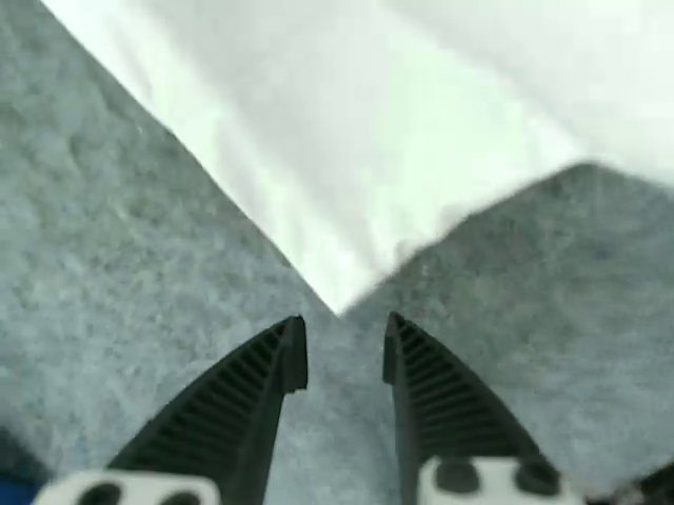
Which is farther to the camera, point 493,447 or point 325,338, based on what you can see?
point 325,338

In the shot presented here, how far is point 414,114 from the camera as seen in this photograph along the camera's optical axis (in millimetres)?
132

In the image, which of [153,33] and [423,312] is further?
[423,312]

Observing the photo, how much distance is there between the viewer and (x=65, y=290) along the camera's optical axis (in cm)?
15.4

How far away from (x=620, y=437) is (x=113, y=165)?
20.4cm

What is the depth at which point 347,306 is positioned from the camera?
157 mm

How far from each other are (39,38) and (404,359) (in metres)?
0.123

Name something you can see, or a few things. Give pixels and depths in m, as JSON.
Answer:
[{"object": "white shirt", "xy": [421, 126], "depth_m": 0.134}]

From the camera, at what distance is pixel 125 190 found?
5.52 inches

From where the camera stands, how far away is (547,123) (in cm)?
13.4

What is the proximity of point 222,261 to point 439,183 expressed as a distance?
0.071 metres

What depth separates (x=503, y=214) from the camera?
0.145 m

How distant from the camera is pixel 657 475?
0.191 m

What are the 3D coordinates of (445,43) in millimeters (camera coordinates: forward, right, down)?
(125, 29, -55)

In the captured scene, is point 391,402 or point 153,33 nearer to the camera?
point 153,33

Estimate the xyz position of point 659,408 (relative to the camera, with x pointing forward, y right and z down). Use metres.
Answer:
(0.179, 0.122, 0.058)

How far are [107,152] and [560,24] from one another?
127 mm

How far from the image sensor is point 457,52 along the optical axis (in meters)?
0.126
